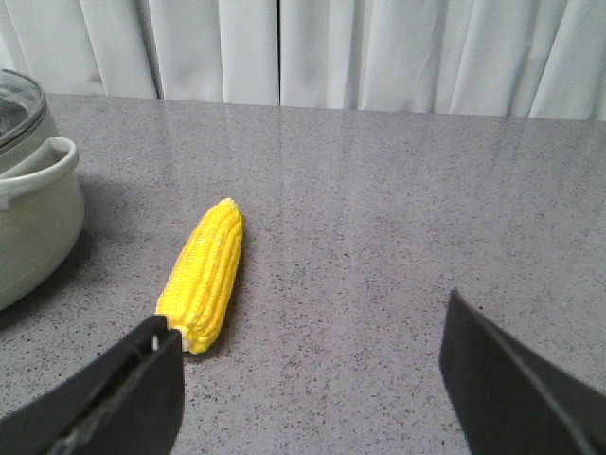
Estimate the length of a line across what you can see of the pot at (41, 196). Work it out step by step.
True size ≈ 16.1 cm
Edge pixels: (42, 90), (42, 281)
Size in pixels = 281 - 90 = 191 px
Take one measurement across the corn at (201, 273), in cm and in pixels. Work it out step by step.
True size ≈ 4.7 cm
Edge pixels: (175, 265), (233, 283)
Size in pixels = √((233 - 175)² + (283 - 265)²) = 61 px
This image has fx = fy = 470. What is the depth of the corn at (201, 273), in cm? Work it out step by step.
Distance = focal length · true size / size in pixels = 470 · 4.7 / 61 = 36.2 cm
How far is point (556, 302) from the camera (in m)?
0.403
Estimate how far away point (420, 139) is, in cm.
65.6
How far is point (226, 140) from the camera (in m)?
0.646
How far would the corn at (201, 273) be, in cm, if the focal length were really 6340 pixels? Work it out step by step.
Distance = focal length · true size / size in pixels = 6340 · 4.7 / 61 = 488.5 cm
